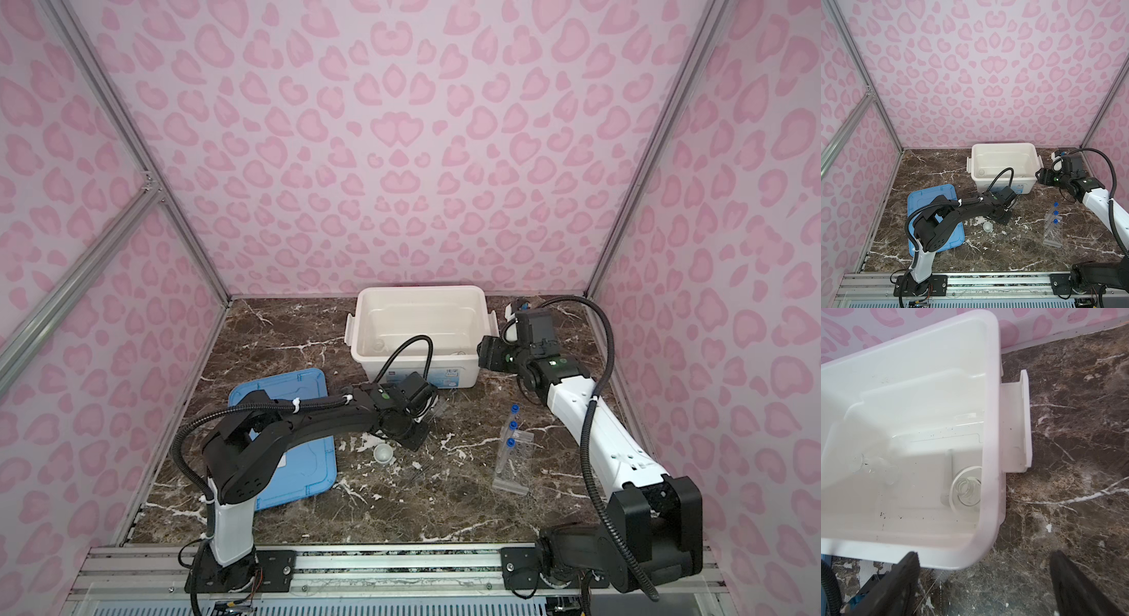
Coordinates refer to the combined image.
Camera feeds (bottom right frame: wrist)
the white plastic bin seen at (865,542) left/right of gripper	left
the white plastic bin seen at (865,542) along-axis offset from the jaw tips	4.0 centimetres
